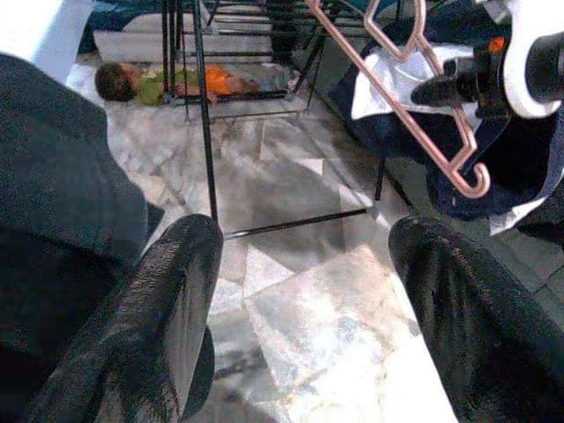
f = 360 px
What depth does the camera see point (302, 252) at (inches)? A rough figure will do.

~40 in

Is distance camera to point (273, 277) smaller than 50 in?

yes

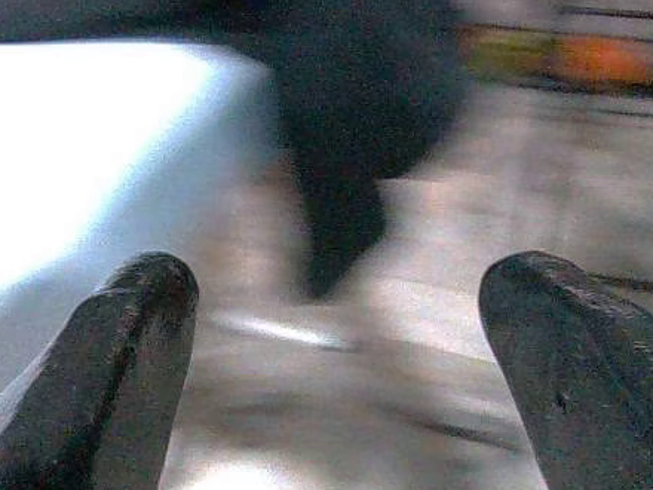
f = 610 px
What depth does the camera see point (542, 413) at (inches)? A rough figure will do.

~3 in

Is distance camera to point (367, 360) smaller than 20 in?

no

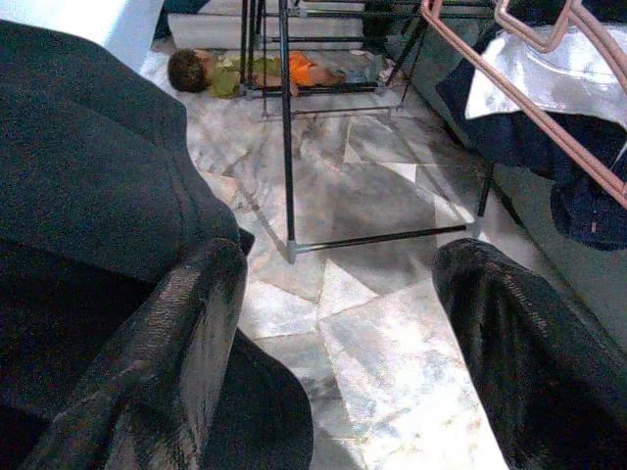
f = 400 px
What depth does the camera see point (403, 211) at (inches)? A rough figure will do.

~45 in

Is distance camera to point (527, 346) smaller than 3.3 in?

yes

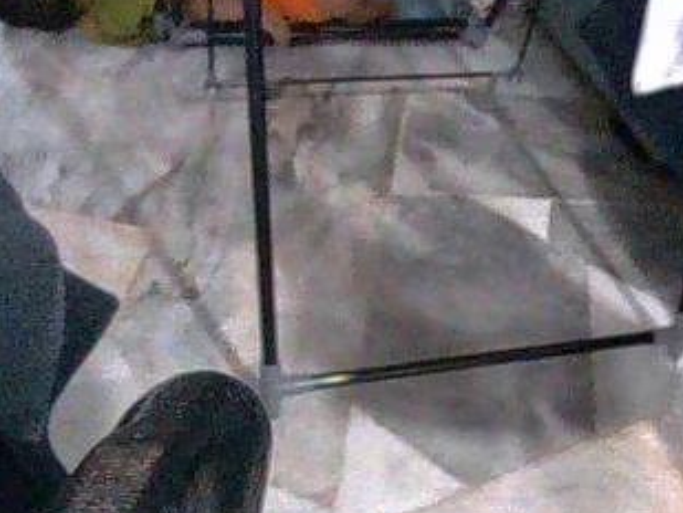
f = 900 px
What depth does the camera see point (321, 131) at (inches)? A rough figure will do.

~54 in

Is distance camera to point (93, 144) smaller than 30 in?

no

